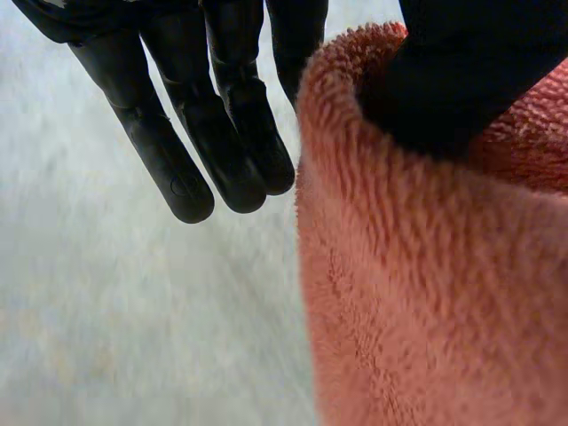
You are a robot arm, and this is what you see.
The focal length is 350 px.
Q1. ok so pixel [70, 82] and pixel [61, 383], which one is further away from the camera in this shot
Tell me briefly.
A1. Pixel [70, 82] is deeper.

Q2. What distance separates pixel [254, 315] from the camera? Round it. Tell me briefly.
A2. I'd say 67cm.

Q3. Estimate depth: pixel [241, 337]. Round it. Tell me briefly.
A3. Its depth is about 65cm.

Q4. If I'm looking through this camera, how far away is pixel [136, 369]? Round it. Tell me briefly.
A4. About 59cm from the camera.

Q5. Guess how far pixel [85, 364] is from the lens. Round it. Tell me briefly.
A5. Somewhere near 57cm.

